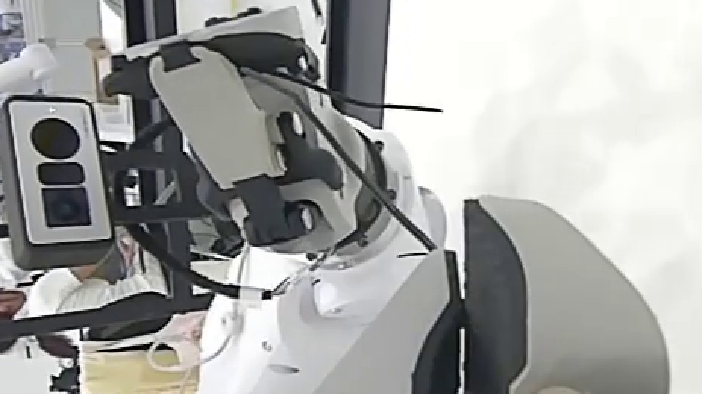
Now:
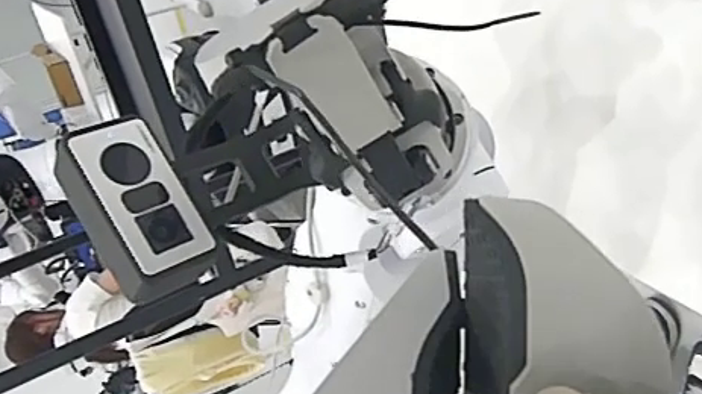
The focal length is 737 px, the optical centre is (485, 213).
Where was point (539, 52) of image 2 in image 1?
[506, 155]
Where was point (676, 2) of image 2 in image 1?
[626, 148]
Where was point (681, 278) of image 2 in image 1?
out of view
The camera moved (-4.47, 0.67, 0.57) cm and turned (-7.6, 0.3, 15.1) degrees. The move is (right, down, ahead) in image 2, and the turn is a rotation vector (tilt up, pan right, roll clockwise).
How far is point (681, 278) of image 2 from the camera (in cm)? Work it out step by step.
In image 1: out of view, so can't triangulate
Estimated depth ≈ 46.2 cm
